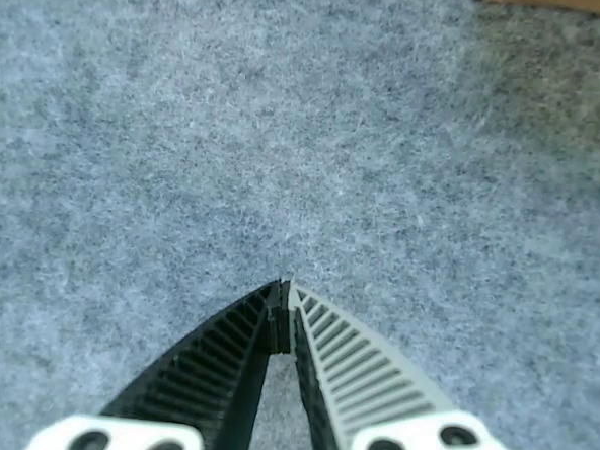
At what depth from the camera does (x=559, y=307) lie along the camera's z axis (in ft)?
0.411

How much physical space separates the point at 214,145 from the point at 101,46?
0.043m

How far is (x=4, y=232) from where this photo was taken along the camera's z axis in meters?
0.134

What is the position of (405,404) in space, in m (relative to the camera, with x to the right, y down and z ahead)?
(0.019, 0.032, 0.081)

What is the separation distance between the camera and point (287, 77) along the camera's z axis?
0.129 meters

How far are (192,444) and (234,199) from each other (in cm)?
7.3

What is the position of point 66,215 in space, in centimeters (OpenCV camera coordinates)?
(-6.8, -0.3, 13.4)

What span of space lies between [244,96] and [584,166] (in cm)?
9.6

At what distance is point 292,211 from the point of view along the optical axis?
0.130 meters

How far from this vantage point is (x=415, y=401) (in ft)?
0.268

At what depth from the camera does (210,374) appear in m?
0.092

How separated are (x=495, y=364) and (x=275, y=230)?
7.2cm

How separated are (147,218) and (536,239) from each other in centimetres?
11.0

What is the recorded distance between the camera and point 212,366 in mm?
94

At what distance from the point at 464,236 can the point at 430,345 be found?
0.104 ft

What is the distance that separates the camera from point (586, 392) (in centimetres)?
12.5

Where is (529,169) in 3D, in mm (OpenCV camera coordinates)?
(63, -15, 126)

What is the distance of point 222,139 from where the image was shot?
13.1 cm
